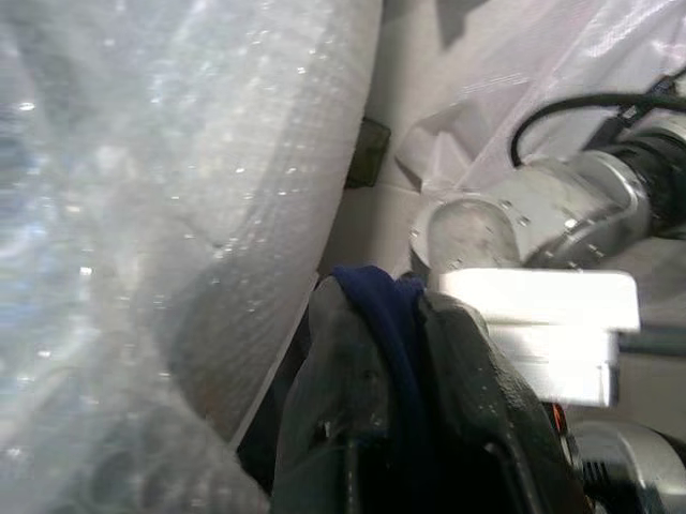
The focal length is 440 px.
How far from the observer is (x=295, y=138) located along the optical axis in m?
0.173

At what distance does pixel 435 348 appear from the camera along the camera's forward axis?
0.222 feet

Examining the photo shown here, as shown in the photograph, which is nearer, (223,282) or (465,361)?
(465,361)

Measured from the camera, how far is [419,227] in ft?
0.670

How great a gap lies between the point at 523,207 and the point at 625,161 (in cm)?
6.2

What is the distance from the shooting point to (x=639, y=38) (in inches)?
11.02

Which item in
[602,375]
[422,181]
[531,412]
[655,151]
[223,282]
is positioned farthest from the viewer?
[422,181]

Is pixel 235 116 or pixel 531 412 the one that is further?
pixel 235 116

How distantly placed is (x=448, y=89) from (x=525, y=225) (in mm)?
246

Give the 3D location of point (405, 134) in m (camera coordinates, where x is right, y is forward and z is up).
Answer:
(0.062, 0.457, 0.126)

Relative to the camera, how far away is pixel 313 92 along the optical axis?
0.579 feet

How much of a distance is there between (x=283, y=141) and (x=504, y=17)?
0.284 m

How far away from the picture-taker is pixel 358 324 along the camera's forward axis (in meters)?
0.074

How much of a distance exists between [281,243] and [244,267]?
0.028 meters

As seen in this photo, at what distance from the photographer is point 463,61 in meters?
0.385

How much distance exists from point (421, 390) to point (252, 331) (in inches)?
5.52

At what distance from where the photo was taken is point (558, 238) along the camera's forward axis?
7.64 inches

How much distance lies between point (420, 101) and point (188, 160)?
0.351 metres

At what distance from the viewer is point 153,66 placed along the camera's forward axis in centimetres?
10.6

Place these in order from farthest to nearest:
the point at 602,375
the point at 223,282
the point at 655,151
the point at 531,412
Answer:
the point at 655,151, the point at 223,282, the point at 602,375, the point at 531,412

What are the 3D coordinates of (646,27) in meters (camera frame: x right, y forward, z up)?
(0.191, 0.276, 0.144)

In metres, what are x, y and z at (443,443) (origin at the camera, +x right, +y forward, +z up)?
(0.014, 0.062, -0.027)

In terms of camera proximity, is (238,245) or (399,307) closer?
(399,307)
